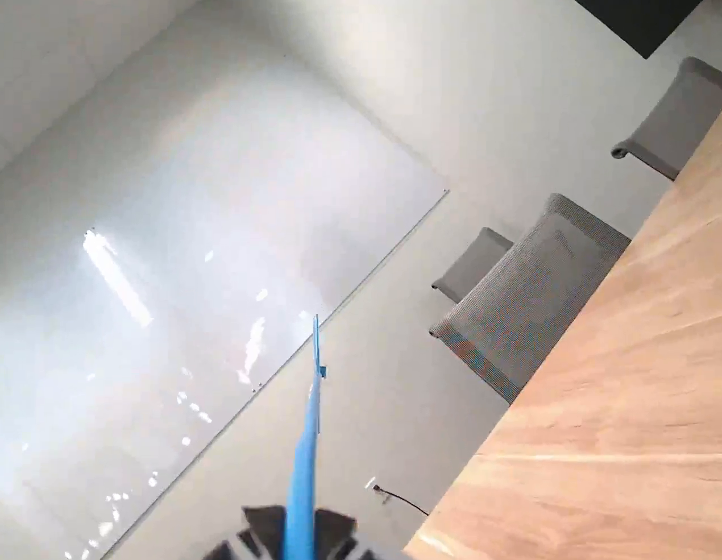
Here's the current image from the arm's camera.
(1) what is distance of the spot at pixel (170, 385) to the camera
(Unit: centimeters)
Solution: About 256.8 centimeters.
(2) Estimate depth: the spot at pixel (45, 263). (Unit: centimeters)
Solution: Somewhere near 264.1 centimeters.
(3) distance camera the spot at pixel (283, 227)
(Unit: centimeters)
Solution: It's about 289.4 centimeters away.
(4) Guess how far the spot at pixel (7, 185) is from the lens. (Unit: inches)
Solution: 107.4 inches, roughly.
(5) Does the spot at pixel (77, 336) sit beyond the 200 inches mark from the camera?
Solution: no
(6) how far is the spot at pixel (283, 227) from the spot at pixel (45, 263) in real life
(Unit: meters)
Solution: Close to 1.236 meters.
